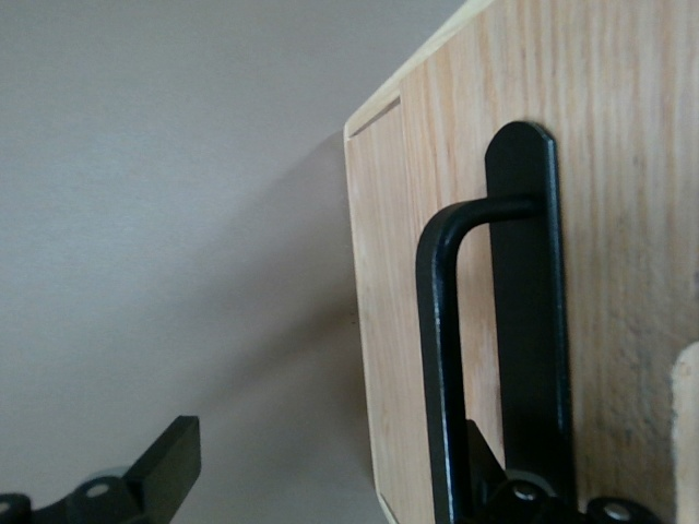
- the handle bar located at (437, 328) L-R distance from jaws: 3.4 centimeters to the right
